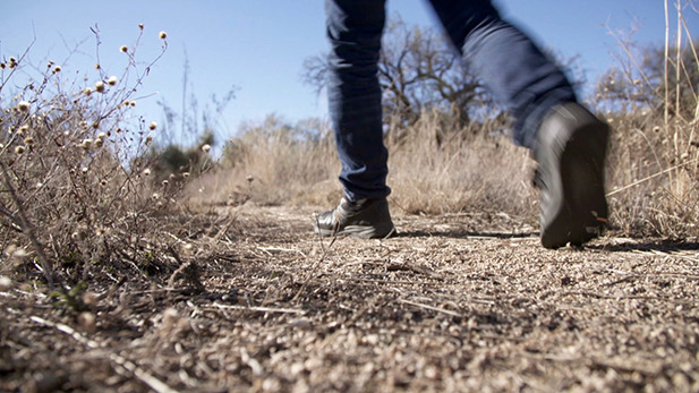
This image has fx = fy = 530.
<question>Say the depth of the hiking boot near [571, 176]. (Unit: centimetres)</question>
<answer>It's about 105.6 cm away.</answer>
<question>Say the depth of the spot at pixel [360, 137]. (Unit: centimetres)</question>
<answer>It's about 148.2 cm away.</answer>
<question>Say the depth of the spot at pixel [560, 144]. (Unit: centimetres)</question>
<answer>It's about 102.3 cm away.</answer>
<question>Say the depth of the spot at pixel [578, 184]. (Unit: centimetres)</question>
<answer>It's about 106.4 cm away.</answer>
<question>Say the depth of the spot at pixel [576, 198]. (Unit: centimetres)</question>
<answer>It's about 108.0 cm away.</answer>
